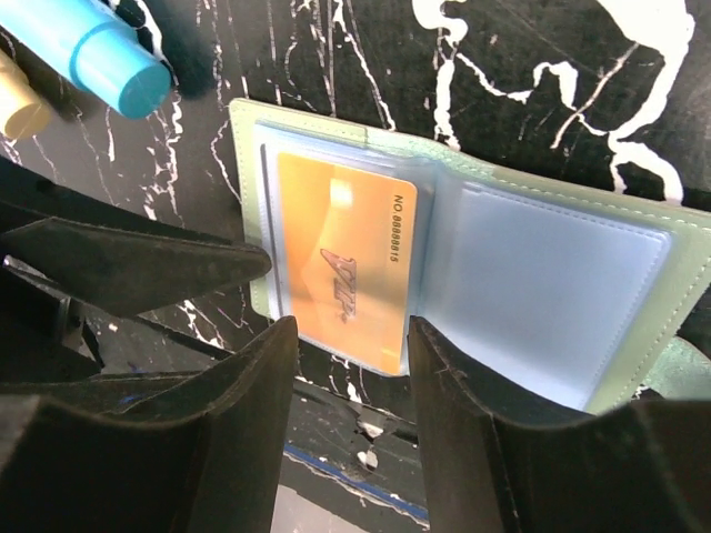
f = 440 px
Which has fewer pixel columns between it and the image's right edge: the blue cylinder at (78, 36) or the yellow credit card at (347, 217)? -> The yellow credit card
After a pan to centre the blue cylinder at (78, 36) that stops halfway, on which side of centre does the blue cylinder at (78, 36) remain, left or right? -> Left
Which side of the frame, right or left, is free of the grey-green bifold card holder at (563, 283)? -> Left
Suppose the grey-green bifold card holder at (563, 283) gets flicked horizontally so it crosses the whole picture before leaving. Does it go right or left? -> Left
